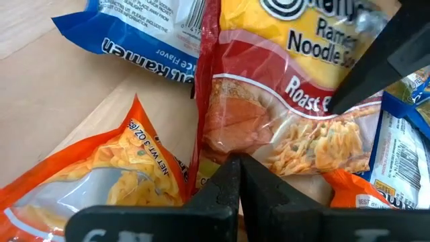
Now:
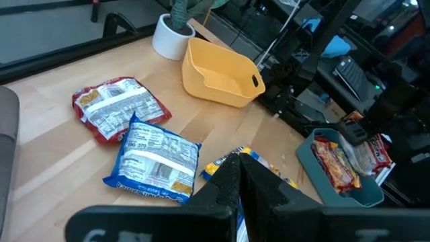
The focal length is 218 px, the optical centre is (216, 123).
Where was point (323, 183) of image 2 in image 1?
out of view
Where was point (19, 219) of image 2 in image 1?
out of view
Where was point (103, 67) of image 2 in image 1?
out of view
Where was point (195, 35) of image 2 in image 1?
out of view
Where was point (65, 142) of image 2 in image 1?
out of view
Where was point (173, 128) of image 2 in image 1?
out of view
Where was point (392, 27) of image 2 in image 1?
out of view
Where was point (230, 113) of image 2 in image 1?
out of view
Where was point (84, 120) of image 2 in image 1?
out of view
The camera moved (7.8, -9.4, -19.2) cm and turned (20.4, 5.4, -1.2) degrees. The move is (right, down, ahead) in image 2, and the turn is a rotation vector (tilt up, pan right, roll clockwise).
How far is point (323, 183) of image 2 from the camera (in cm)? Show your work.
Match in image 1: out of view, so can't triangulate
Depth by eye ≈ 51.7 cm
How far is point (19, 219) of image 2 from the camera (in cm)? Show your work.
Match in image 1: out of view, so can't triangulate
Depth by eye ≈ 24.7 cm
